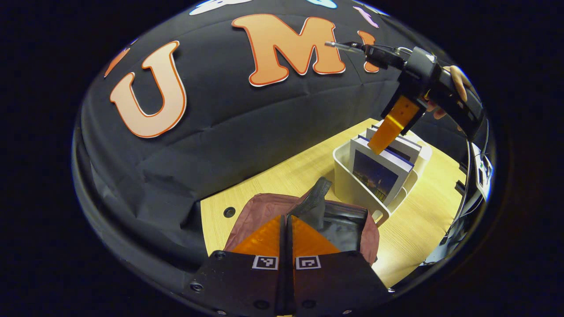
distance from the desk at (272, 180) to the point at (335, 145)? 36.8 centimetres
How far does the camera sit from the desk at (272, 180)? 58.5 centimetres
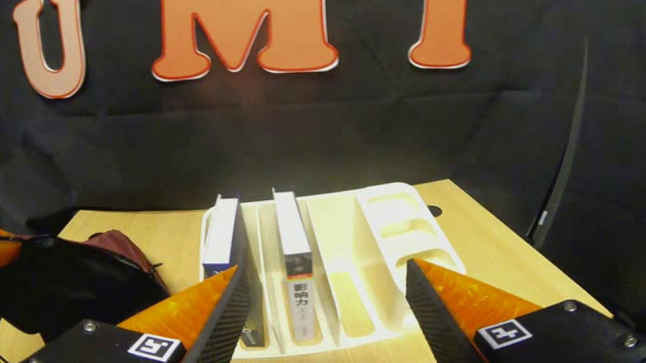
distance from the bookshelf at (408, 232) to the point at (413, 34)? 43.1 centimetres
How far does the camera sit from the point at (508, 145)? 77.2 centimetres
